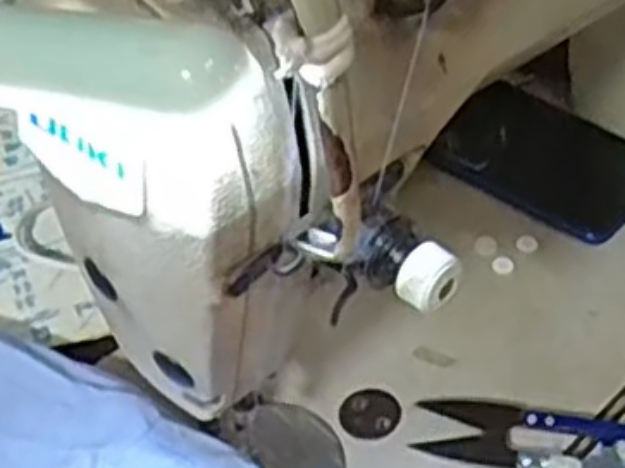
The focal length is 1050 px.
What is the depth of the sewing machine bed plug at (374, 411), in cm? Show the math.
Edge pixels: (338, 414), (402, 414)
Physical span ~ 2.6 cm
Apparent span = 402 - 338 = 64 px
Distance = focal length * physical span / apparent span = 1050 * 2.6 / 64 = 42.7 cm
